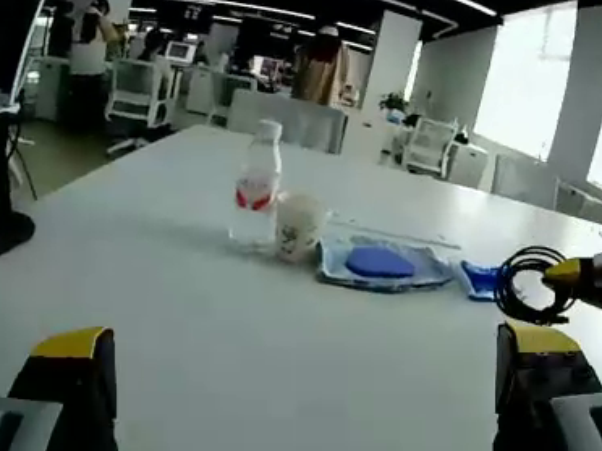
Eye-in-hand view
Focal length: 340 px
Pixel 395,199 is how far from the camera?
The distance from the camera to pixel 395,199 is 33.5in.

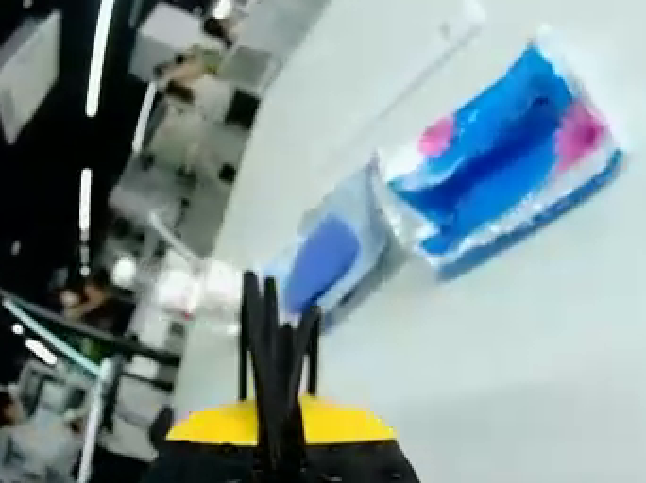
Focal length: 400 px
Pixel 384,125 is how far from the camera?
The distance from the camera to pixel 384,125 is 14.6in.

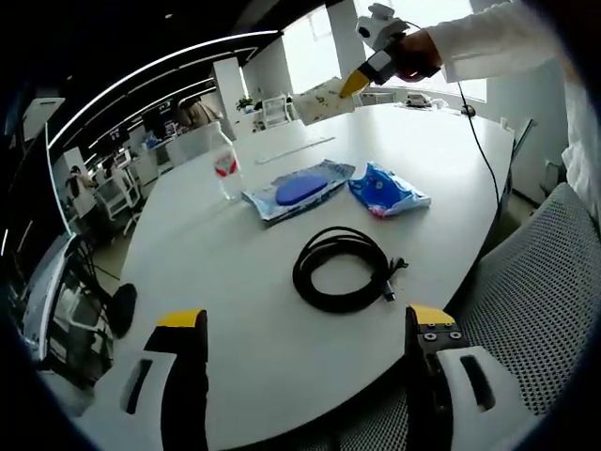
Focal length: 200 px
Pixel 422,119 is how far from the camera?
The distance from the camera to pixel 422,119 is 32.5in.

